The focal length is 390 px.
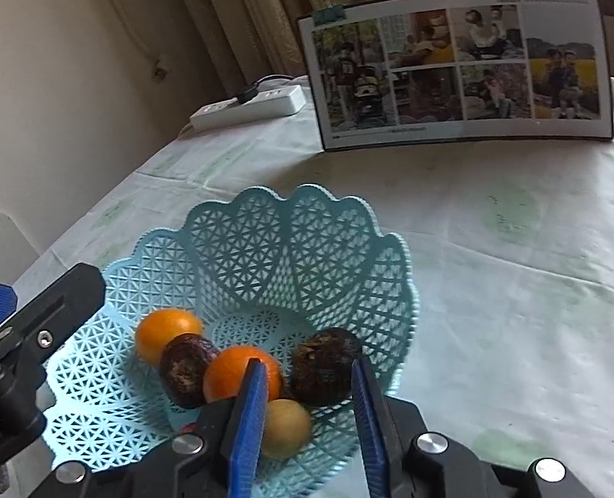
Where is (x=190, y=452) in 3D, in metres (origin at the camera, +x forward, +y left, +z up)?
(0.073, 0.025, -0.043)

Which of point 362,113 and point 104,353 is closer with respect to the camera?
point 104,353

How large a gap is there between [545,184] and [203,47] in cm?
88.8

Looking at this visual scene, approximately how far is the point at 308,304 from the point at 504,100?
10.07 inches

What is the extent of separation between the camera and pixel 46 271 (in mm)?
434

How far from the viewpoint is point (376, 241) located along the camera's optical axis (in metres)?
0.203

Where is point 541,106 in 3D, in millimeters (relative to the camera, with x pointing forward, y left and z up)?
(295, -212, 133)

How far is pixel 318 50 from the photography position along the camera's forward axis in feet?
1.171

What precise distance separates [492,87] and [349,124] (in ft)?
0.481

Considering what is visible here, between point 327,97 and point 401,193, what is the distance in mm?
138

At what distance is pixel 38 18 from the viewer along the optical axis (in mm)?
581

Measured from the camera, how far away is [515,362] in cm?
17.3

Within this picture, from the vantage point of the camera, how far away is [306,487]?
0.111 m

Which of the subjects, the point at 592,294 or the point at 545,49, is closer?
the point at 592,294

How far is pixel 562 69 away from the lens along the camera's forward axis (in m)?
0.271

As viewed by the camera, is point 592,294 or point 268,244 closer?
point 592,294

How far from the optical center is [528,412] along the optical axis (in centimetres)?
15.2

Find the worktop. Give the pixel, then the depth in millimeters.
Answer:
(537, 264), 213 millimeters
